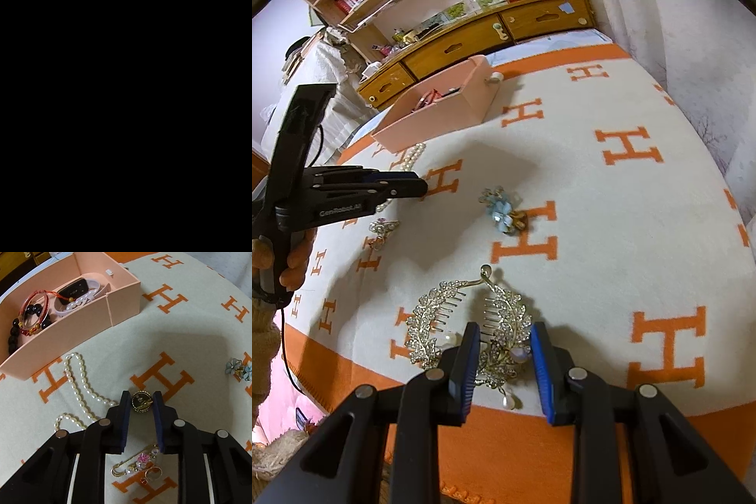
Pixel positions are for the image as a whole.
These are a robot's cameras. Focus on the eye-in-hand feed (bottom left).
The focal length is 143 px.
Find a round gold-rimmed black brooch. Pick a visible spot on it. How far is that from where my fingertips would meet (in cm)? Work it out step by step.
Where the fingertips would meet: pixel (138, 397), depth ≈ 13.1 cm
Round gold-rimmed black brooch: pixel (141, 401), depth ≈ 12.4 cm
Forward = object depth - fingertip depth = 12.4 - 13.1 = -0.7 cm
Right of the fingertips ≈ 0.2 cm
Down from the fingertips ≈ 0.3 cm
Straight-line distance = √(forward² + right² + down²) = √((-0.7)² + 0.2² + 0.3²) = 0.8 cm
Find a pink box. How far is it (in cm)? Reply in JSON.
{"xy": [84, 335], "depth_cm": 14.0}
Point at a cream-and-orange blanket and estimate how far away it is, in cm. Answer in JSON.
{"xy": [198, 323], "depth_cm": 16.3}
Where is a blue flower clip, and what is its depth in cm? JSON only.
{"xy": [240, 369], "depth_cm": 12.8}
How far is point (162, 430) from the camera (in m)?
0.075
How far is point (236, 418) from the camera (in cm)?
12.1
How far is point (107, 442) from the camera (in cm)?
6.8
